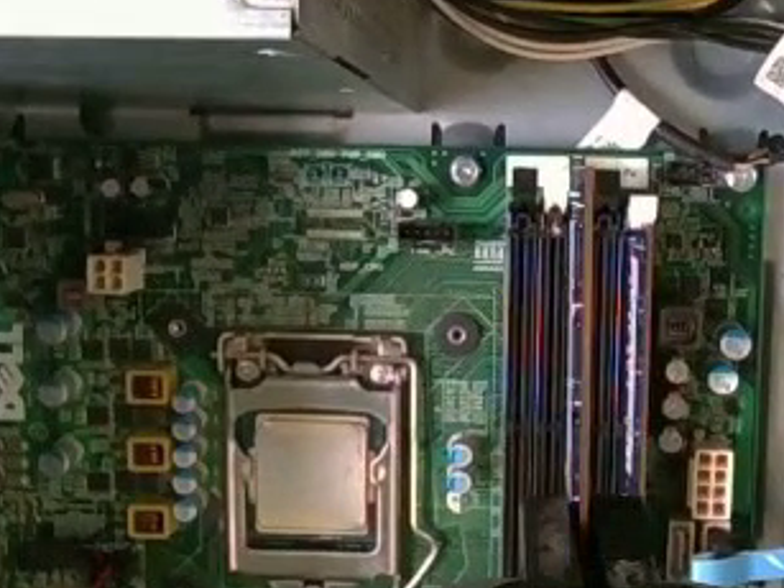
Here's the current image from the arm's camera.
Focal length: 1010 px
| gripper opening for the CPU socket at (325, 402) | 5 cm |
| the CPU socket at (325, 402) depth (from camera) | 27 cm |
